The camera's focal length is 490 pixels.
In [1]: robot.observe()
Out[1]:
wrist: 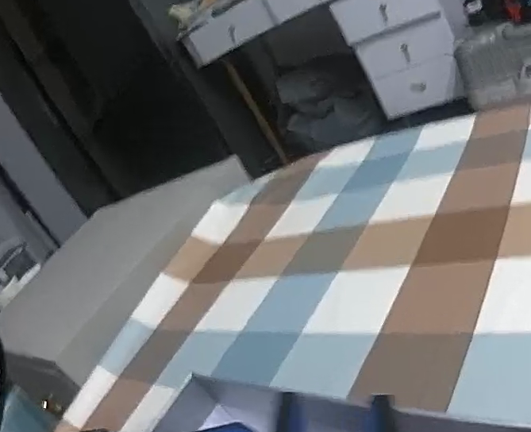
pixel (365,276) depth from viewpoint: 1.1 feet
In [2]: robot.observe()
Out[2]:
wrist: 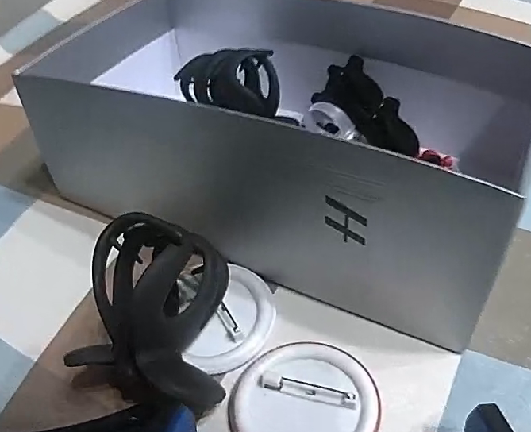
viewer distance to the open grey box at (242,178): 0.5 feet
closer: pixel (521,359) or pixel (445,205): pixel (445,205)
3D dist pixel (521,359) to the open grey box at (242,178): 0.3 feet
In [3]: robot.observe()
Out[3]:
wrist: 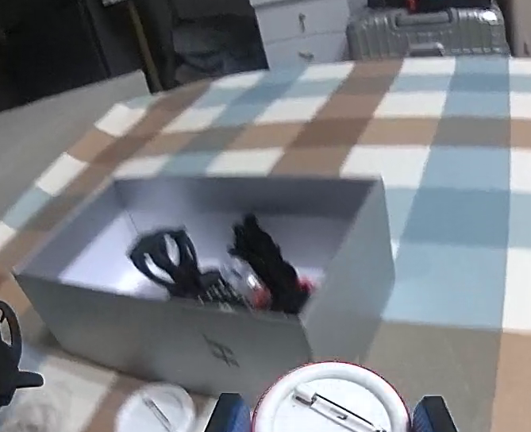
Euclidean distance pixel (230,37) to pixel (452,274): 6.3 feet
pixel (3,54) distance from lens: 6.8 feet
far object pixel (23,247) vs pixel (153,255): pixel (23,247)
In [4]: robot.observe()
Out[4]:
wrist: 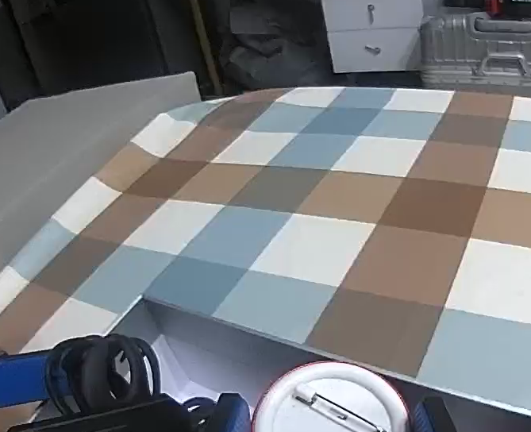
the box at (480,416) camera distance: 0.4 feet
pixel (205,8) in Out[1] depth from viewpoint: 6.0 feet
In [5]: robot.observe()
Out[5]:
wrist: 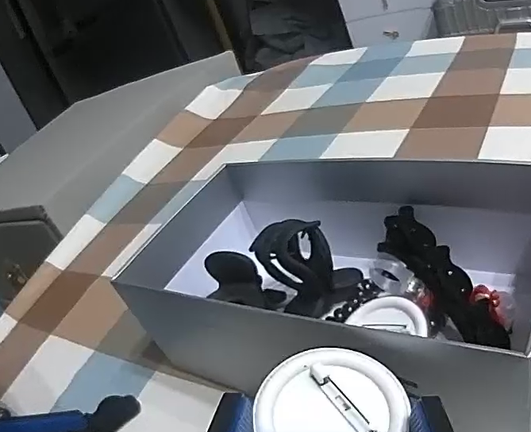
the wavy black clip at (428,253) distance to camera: 0.7 feet
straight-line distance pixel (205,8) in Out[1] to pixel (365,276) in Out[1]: 5.8 feet
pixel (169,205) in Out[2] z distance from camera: 0.5 feet
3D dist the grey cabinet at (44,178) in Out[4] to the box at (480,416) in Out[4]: 1.4 feet
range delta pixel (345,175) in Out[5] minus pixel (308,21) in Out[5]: -5.4 feet
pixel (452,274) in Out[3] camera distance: 0.8 feet
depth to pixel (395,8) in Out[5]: 5.1 feet
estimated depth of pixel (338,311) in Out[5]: 0.7 feet
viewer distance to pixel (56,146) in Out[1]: 8.7 feet
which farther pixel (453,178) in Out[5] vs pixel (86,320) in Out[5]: pixel (86,320) in Out[5]
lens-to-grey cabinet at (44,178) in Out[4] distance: 1.4 feet
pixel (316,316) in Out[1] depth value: 1.1 feet
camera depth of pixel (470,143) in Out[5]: 1.1 feet
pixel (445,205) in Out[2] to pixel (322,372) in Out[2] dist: 0.2 feet
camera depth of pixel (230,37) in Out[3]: 6.5 feet
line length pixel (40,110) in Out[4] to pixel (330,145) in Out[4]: 1.6 feet
